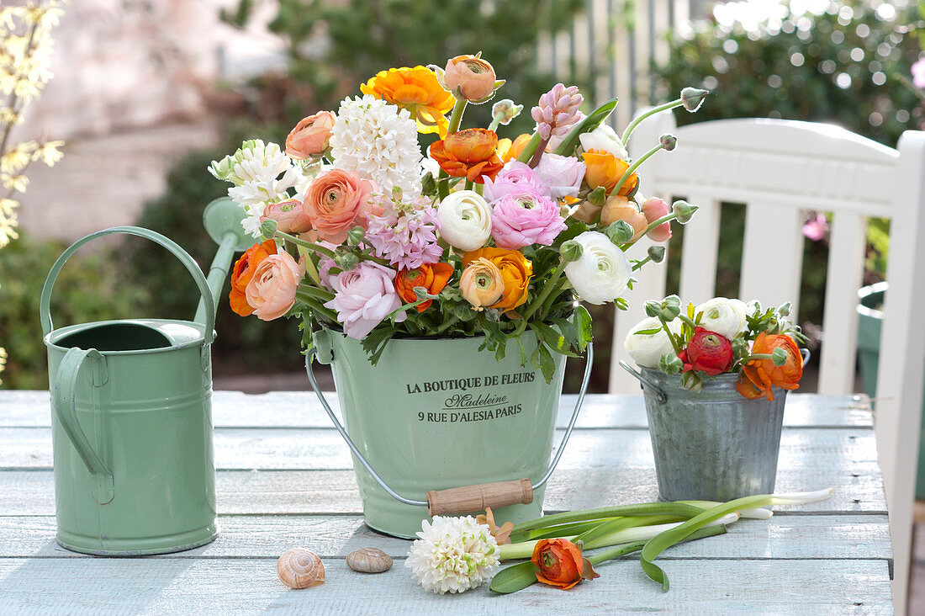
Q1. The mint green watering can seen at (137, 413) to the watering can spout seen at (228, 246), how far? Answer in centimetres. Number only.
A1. 21

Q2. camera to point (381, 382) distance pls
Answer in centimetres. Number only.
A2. 121

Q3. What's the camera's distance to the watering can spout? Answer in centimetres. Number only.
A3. 135

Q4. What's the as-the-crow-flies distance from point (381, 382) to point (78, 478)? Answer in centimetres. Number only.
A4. 25

